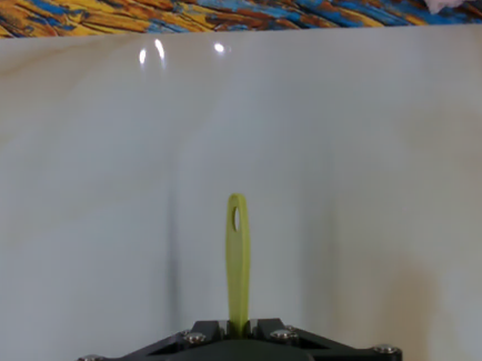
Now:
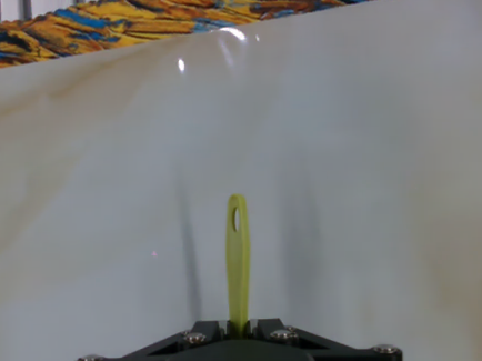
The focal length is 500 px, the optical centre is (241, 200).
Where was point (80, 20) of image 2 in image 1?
[40, 4]
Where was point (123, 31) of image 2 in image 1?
[80, 21]
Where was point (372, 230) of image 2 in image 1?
[284, 249]
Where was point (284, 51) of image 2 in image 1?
[232, 64]
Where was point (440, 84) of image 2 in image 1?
[374, 119]
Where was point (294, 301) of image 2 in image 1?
[198, 307]
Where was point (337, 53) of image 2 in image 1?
[282, 74]
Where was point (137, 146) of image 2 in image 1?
[73, 134]
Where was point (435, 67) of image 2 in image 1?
[373, 101]
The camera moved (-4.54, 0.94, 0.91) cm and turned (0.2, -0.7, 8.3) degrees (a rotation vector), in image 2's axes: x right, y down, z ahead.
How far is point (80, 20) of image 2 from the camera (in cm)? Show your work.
In image 1: (40, 4)
Lens distortion: small
Corrected for the turn = (40, 4) rotated by (-0.2, 0.7, -8.3) degrees = (21, 37)
Parallax in x = 21 - 80 = -59 px
Pixels from centre = 21 - 241 = -220 px
Depth = (focal length * move right - pixels from centre * move ahead) / parallax = (500 * (-4.54) - (-220) * 0.91) / (-59) = (-2270 - (-200.2)) / (-59) = -2069.8 / (-59) = 35.1 cm
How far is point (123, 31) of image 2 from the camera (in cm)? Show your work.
In image 1: (80, 21)
Lens distortion: small
Corrected for the turn = (80, 21) rotated by (-0.2, 0.7, -8.3) degrees = (63, 48)
Parallax in x = 63 - 123 = -60 px
Pixels from centre = 63 - 241 = -178 px
Depth = (focal length * move right - pixels from centre * move ahead) / parallax = (500 * (-4.54) - (-178) * 0.91) / (-60) = (-2270 - (-161.98)) / (-60) = -2108.02 / (-60) = 35.1 cm
